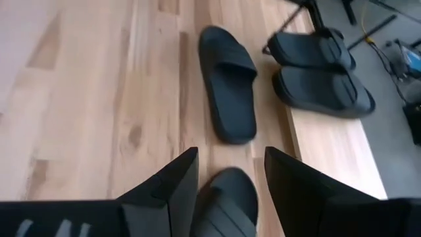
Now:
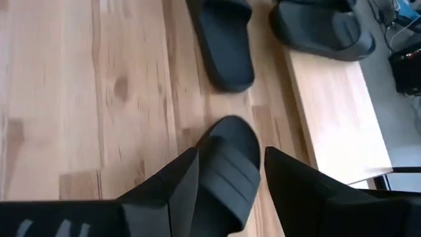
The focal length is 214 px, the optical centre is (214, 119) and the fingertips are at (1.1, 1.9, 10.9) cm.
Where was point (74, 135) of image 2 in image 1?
[88, 177]
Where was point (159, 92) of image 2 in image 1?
[168, 141]
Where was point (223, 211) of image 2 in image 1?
out of view
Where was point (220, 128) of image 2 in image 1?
[220, 180]
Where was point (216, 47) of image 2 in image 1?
[223, 103]
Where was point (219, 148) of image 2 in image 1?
[217, 198]
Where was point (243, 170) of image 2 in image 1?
[238, 223]
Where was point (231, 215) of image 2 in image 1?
out of view
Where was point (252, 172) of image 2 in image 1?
[247, 226]
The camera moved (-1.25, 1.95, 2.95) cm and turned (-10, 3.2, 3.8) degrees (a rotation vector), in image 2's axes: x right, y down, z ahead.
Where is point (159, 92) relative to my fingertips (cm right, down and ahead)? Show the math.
Match in image 1: (168, 141)
Lens distortion: small
Without the rotation = (168, 141) rotated by (10, -3.2, -3.8) degrees = (156, 107)
Shift in y = 107 − 92 = 15 px
Pixels from centre = 107 − 119 = -12 px
Depth = (focal length × move down − pixels from centre × move ahead) / shift = (214 × 1.95 − (-12) × 2.95) / 15 = (417.3 − (-35.4)) / 15 = 452.7 / 15 = 30.2 cm
Right of the camera = (x − centre x) × depth / focal length = (159 − 214) × 30.2 / 214 = -7.8 cm
Down from the camera = (y − centre y) × depth / focal length = (92 − 119) × 30.2 / 214 = -3.8 cm
From the fingertips = (right, down, depth) − fingertips = (-7.8, -3.8, 30.2) − (1.1, 1.9, 10.9) = (-8.9, -5.7, 19.3) cm
Between the fingers? no
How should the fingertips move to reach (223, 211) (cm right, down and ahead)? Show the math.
Match in image 1: out of view, so can't triangulate
Depth ≈ 22.6 cm
Right of the camera = (x − centre x) × depth / focal length = (223 − 214) × 22.6 / 214 = 1.0 cm
Down from the camera = (y − centre y) × depth / focal length = (211 − 119) × 22.6 / 214 = 9.7 cm
From the fingertips = (right, down, depth) − fingertips = (1.0, 9.7, 22.6) − (1.1, 1.9, 10.9) = (-0.1, 7.8, 11.7) cm
Between the fingers? no
